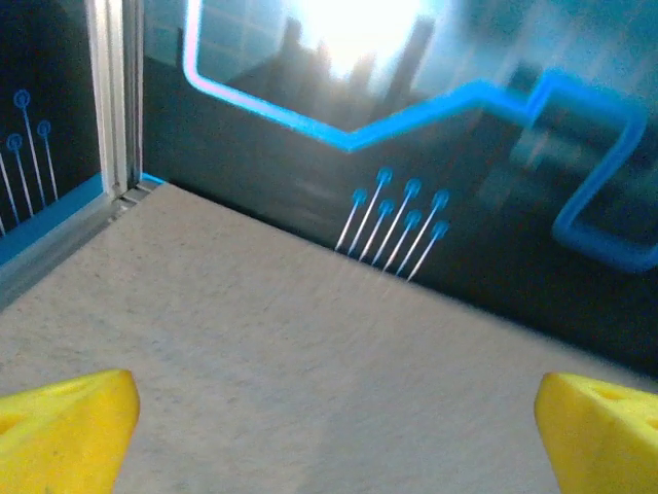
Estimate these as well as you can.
Q1. Tell me the distance from the viewpoint to point (x=198, y=167).
A1. 557 mm.

Q2. How far is point (x=298, y=76) from me, looking through this camera?
A2. 451 mm.

Q3. How far away does point (x=174, y=140) sit from the point where this was shot?
A3. 543 mm.

